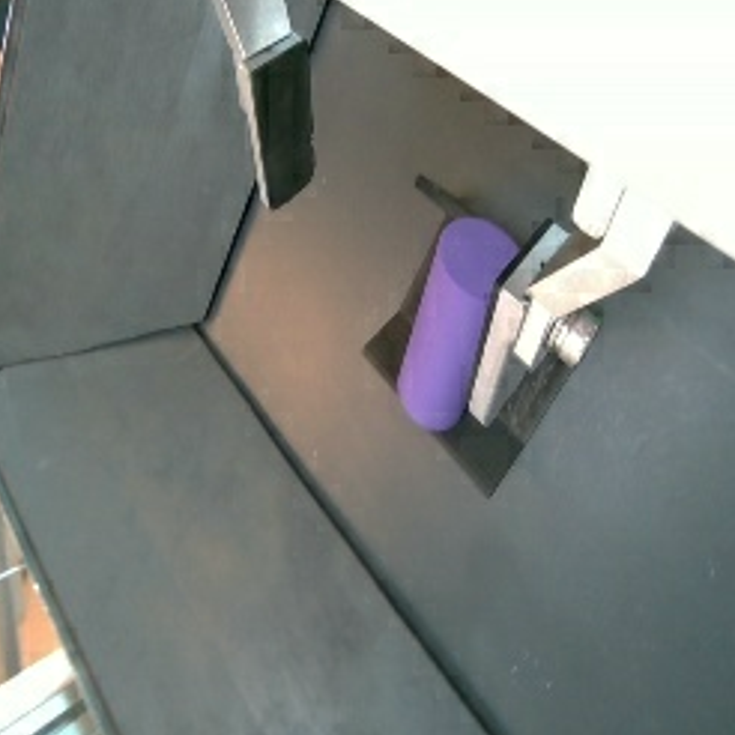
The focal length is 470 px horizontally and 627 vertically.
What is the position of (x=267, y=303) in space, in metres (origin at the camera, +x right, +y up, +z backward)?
(-0.094, 0.045, -0.434)

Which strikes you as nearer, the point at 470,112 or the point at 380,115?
the point at 470,112

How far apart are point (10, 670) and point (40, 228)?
118.3 cm

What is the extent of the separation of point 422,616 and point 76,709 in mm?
298

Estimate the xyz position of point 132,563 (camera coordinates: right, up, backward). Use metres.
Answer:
(-0.198, -0.124, -0.386)

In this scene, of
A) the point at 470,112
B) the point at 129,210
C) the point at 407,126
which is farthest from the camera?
the point at 129,210

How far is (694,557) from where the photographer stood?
28.7 cm

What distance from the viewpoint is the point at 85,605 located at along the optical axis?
0.374 m

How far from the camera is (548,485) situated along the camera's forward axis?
32.5cm

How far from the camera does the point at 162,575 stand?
1.257 ft

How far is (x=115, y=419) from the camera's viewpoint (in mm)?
437

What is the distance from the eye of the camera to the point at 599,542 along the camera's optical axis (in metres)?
0.312

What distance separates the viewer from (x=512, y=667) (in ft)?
1.131

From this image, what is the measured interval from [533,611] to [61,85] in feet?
1.591

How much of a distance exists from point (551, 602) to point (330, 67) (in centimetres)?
35.6

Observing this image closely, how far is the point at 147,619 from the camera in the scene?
37.0cm

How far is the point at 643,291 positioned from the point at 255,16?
0.261 meters

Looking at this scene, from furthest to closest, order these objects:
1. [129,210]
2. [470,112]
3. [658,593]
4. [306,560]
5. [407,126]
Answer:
[129,210], [306,560], [407,126], [470,112], [658,593]

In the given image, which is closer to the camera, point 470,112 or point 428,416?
point 428,416

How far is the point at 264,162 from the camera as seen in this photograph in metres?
0.153

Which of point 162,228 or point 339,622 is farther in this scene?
point 162,228

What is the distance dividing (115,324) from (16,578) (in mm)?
1107

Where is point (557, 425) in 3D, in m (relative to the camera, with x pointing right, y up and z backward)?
(0.129, -0.030, -0.320)
